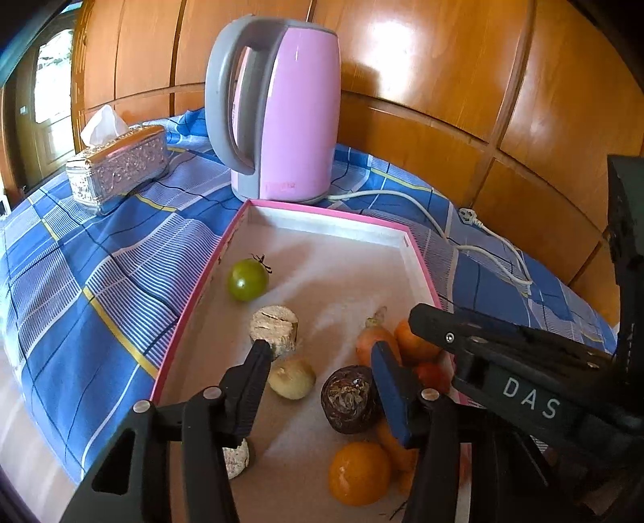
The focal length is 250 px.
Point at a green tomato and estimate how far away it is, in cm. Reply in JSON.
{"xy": [249, 274], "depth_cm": 17.6}
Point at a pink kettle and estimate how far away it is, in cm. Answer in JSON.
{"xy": [276, 133], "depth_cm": 22.8}
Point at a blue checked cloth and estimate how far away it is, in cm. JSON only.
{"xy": [108, 289], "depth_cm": 16.4}
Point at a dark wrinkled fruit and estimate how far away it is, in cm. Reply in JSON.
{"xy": [349, 396], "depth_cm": 12.0}
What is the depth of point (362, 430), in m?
0.119
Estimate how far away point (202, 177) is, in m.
0.340
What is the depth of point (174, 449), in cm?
10.2
